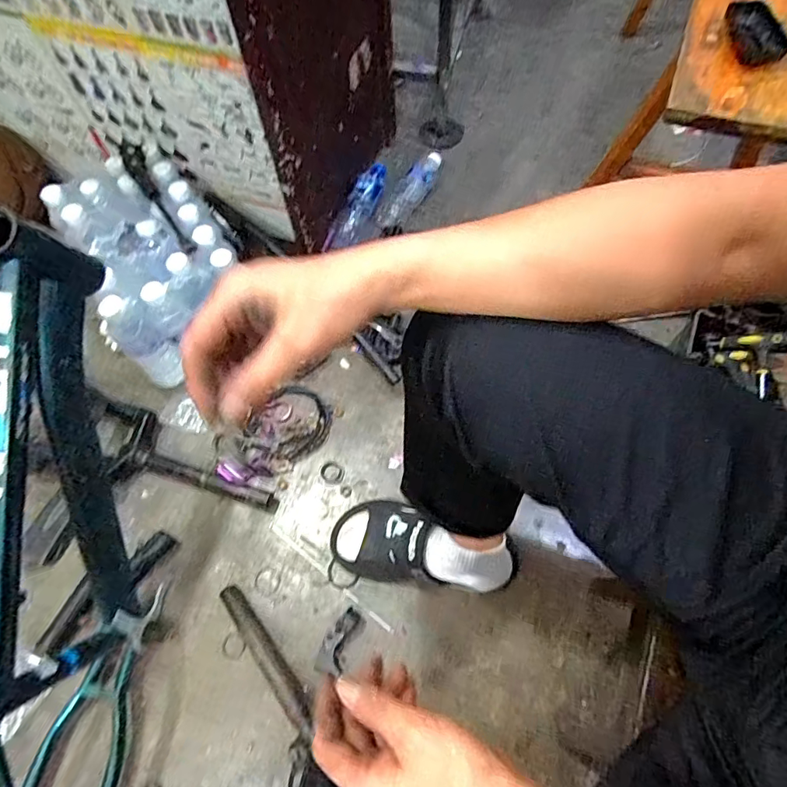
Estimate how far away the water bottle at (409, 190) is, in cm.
108.1
